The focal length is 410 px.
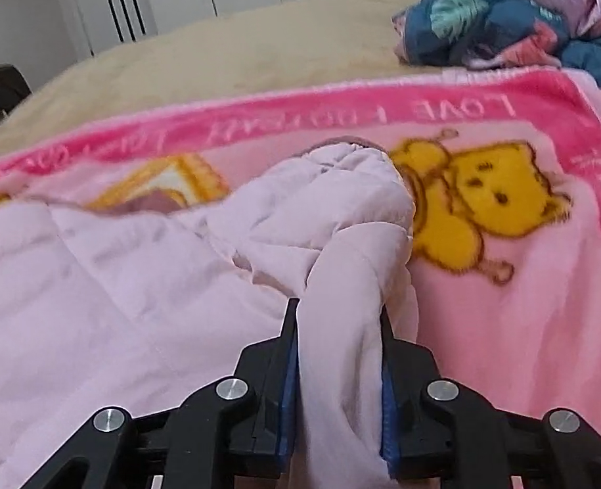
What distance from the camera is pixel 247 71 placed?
716 millimetres

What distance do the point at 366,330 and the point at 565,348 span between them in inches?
6.70

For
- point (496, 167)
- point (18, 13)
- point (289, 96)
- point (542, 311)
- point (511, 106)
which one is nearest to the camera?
point (542, 311)

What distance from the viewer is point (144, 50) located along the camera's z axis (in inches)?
44.77

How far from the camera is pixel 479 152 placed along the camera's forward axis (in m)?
0.353

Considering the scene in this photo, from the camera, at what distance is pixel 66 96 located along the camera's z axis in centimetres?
92.9

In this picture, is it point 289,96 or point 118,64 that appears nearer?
point 289,96

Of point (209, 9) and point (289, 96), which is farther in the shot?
point (209, 9)

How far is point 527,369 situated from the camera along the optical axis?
192mm

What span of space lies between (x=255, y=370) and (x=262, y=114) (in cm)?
45.4

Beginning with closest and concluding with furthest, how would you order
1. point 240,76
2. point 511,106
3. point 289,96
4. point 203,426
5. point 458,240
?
point 203,426 < point 458,240 < point 511,106 < point 289,96 < point 240,76

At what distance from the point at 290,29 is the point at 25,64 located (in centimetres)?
236.6

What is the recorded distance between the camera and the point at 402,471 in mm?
67

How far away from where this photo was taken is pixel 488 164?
0.331m

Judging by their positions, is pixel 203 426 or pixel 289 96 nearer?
pixel 203 426

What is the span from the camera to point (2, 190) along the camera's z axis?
1.609ft

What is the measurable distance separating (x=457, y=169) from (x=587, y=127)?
18.6cm

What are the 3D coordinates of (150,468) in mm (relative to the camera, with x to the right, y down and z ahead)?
(-31, 45, 68)

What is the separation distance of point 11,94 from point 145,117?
70.15 inches

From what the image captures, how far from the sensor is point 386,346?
0.312 feet

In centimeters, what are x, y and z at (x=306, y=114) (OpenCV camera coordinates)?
(0.6, -15.8, 47.7)

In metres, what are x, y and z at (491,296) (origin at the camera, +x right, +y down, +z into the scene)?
(0.122, 0.035, 0.237)

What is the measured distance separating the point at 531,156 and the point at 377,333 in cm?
32.2
